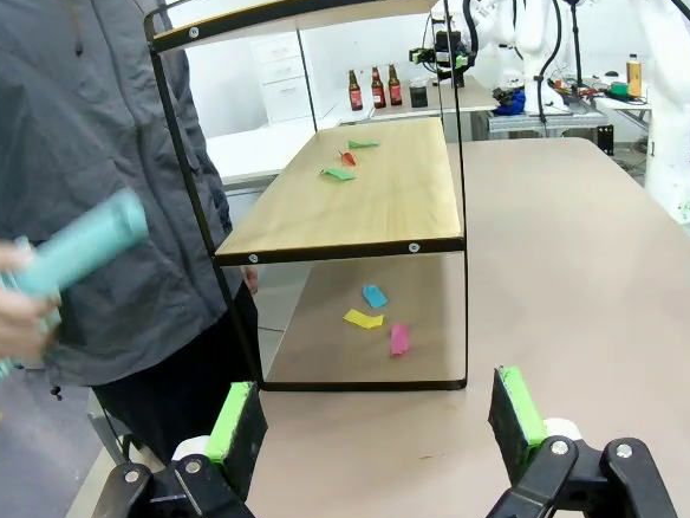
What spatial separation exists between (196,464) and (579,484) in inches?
3.70

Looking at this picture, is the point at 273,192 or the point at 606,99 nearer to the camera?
the point at 273,192

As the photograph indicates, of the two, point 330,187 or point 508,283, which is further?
point 508,283

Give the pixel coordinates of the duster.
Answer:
(73, 250)

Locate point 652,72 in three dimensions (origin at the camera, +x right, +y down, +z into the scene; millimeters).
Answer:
(683, -413, 712)

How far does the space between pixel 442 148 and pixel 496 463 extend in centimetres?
34.7

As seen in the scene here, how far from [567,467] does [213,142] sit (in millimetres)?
1756

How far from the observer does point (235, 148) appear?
1.466 meters

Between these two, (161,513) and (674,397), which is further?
(674,397)

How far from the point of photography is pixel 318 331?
19.57 inches

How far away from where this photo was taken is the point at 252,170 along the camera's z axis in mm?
1158

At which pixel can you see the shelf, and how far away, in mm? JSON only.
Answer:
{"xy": [366, 202], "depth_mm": 382}

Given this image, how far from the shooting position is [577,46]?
2151 millimetres

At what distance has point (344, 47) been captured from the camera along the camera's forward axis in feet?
9.531

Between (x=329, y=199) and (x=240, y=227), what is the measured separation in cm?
8.7

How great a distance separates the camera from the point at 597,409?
322 millimetres

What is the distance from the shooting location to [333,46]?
2897 millimetres

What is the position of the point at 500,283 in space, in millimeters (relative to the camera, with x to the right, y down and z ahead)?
(195, 30, 514)

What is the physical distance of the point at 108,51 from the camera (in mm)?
400
